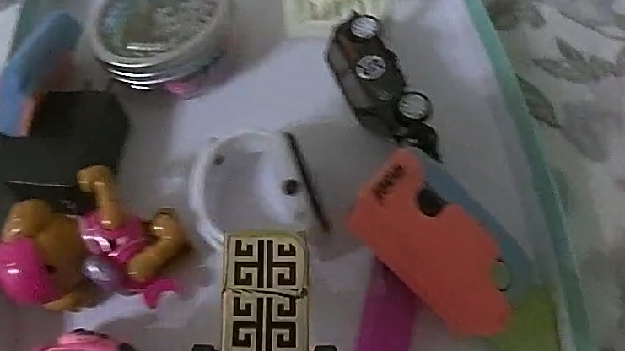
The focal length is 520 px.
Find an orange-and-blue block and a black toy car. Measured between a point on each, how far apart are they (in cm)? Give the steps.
Orange-and-blue block: at (34, 73), depth ~ 20.5 cm
Black toy car: at (384, 82), depth ~ 19.4 cm
Difference across the image ~ 14.7 cm
Depth difference = 20.5 - 19.4 = 1.1 cm
Straight-line distance = sqrt(difference across the image**2 + depth difference**2) = sqrt(14.7**2 + 1.1**2) = 14.7 cm
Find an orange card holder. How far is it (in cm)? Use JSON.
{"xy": [434, 259], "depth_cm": 16.7}
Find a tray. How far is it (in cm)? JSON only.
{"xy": [552, 213], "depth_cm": 17.3}
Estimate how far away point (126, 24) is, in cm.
22.8
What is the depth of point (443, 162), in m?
0.211
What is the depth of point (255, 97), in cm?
23.7
